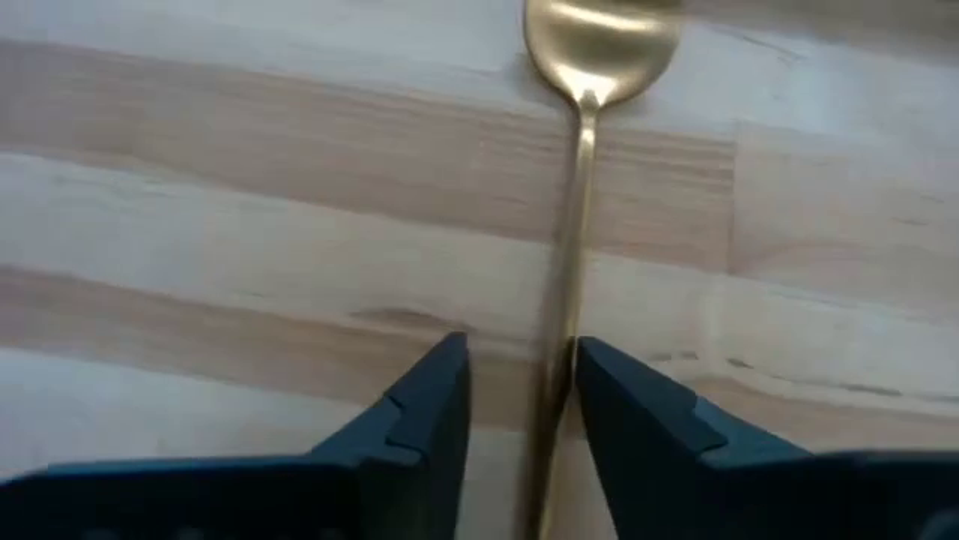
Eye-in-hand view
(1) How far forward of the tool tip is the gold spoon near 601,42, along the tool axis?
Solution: 3.8 centimetres
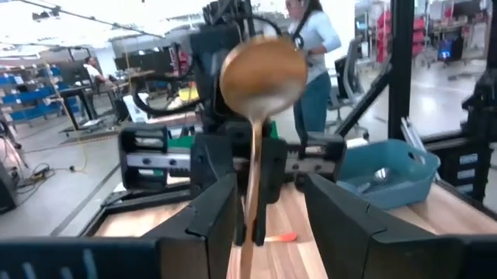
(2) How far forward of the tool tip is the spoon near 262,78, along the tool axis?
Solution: 3.6 centimetres
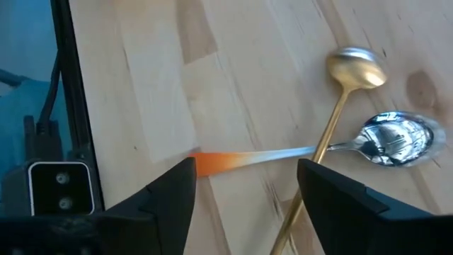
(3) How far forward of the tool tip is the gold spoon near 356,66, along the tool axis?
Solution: 6.2 centimetres
